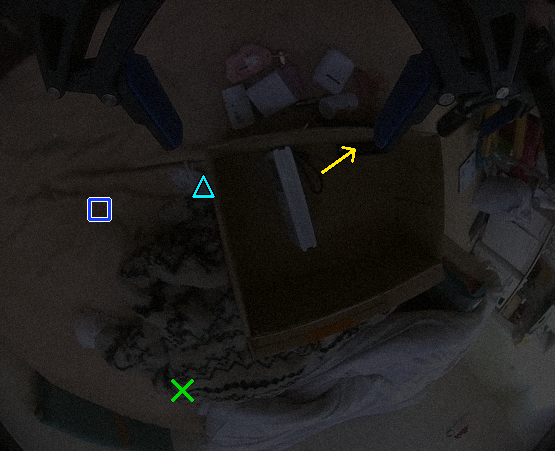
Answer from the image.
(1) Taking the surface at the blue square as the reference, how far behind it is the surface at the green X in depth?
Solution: ~10.9 centimeters
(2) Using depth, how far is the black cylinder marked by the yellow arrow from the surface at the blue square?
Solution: ~35.1 centimeters
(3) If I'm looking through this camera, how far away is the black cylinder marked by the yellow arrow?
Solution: ~29.5 centimeters
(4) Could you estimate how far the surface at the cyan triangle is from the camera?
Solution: ~25.6 centimeters
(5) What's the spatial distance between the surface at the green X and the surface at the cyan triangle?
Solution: ~39.0 centimeters
